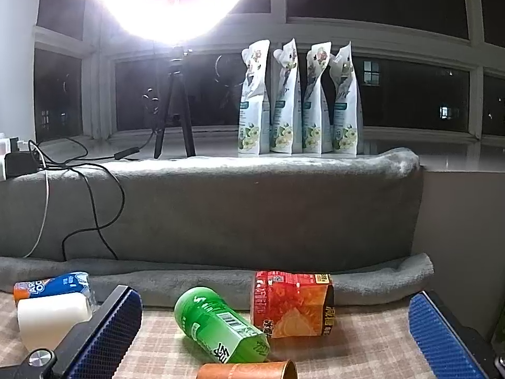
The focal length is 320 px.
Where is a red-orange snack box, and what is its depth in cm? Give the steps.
Position in the image: (295, 306)
Endpoints: (250, 305), (334, 305)
Apparent span = 334 - 250 = 84 px
True span: about 9.6 cm
Distance = focal length * true span / apparent span = 320 * 9.6 / 84 = 36.6 cm
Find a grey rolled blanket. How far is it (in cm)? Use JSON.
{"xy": [192, 277], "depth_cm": 44.7}
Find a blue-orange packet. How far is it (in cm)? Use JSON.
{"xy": [54, 285], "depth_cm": 36.8}
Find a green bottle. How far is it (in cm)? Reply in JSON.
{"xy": [221, 333], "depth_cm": 31.7}
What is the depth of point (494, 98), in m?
1.212
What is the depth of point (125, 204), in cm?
45.4
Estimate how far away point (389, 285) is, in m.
0.431
